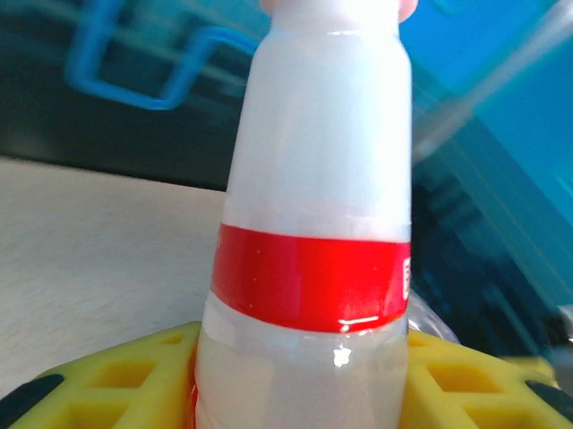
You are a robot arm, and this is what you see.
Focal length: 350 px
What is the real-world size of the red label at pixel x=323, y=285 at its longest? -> Approximately 39 millimeters.
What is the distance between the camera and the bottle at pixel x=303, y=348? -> Approximately 58 millimeters.
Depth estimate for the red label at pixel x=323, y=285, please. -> Approximately 60 millimeters.
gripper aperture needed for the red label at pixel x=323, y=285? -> Approximately 15 millimeters.
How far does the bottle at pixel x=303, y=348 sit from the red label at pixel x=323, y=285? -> Approximately 11 millimeters.
